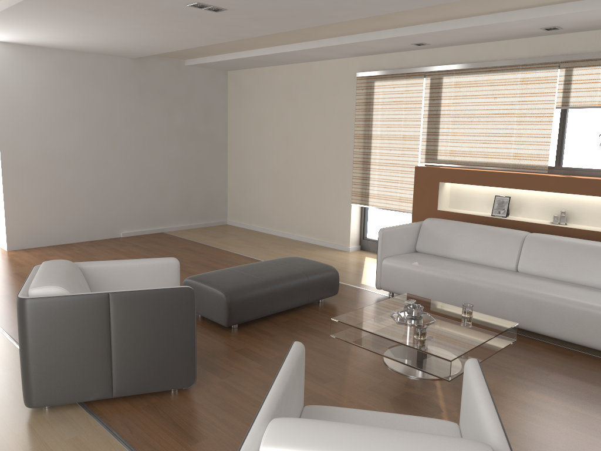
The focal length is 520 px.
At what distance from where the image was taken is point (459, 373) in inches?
119

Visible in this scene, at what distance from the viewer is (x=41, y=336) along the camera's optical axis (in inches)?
107

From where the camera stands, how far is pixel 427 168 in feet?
19.3

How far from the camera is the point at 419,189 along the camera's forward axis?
5.99 m

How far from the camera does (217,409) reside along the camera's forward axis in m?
2.90

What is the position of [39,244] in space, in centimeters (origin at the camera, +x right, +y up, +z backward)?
(-339, -25, -674)

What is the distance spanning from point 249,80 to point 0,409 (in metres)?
6.22

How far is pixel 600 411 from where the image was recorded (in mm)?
2984

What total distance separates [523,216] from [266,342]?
3.17 meters

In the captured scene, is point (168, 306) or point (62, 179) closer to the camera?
point (168, 306)

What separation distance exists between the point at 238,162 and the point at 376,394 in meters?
5.92

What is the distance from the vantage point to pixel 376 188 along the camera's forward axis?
21.4ft

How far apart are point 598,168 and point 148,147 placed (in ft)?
18.9

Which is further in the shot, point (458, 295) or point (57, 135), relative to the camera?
point (57, 135)

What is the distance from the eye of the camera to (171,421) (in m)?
2.76

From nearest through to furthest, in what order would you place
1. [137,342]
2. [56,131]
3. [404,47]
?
[137,342] < [404,47] < [56,131]

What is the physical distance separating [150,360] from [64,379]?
45 cm

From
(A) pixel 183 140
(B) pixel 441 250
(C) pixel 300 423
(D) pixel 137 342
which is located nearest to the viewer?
(C) pixel 300 423

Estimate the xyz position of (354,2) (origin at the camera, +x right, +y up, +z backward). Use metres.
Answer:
(0.41, 1.68, -3.91)

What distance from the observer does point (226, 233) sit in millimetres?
8021

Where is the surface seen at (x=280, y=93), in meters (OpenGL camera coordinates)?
(-0.29, 1.93, -7.61)

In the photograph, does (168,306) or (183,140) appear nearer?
(168,306)

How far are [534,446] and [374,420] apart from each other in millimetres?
1071
